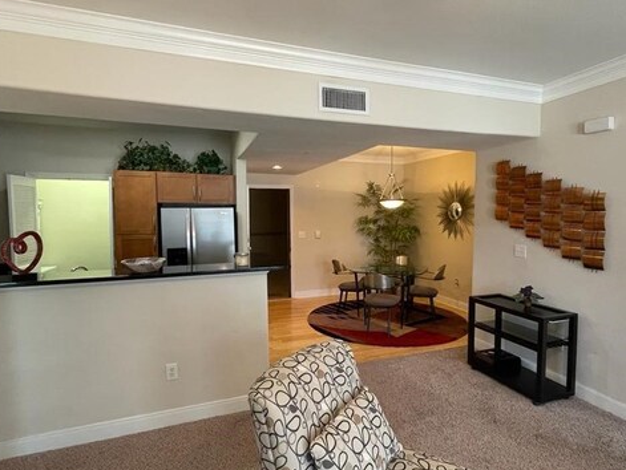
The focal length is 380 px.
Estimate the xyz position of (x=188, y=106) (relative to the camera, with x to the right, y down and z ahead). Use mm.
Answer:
(-780, -805, 2391)

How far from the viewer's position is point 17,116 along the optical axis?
4.19 m

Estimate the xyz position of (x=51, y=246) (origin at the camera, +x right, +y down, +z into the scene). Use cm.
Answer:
(-335, 14, 494)

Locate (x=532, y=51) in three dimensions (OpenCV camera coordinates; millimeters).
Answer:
(1503, -1260, 2556)

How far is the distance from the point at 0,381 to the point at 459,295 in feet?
19.1

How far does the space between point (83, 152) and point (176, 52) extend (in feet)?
9.93

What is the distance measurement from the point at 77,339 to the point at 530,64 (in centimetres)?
374

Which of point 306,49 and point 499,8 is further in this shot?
point 306,49

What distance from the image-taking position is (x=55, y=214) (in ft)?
16.4

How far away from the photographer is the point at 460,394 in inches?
123

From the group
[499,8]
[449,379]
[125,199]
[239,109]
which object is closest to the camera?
[499,8]

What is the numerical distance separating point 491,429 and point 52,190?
18.2 feet

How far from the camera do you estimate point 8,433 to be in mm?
2420

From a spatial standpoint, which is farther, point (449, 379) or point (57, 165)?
point (57, 165)

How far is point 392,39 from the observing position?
7.81 feet

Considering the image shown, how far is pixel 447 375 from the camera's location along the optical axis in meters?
3.53

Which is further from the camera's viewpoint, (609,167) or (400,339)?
(400,339)

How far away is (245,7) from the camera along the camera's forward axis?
203cm

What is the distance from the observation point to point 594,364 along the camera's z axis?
299cm

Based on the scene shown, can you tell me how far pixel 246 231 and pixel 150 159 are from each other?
1.55 meters

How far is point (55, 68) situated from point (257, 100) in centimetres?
112

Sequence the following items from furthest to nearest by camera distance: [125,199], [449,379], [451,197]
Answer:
[451,197], [125,199], [449,379]

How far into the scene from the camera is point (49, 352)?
248 centimetres
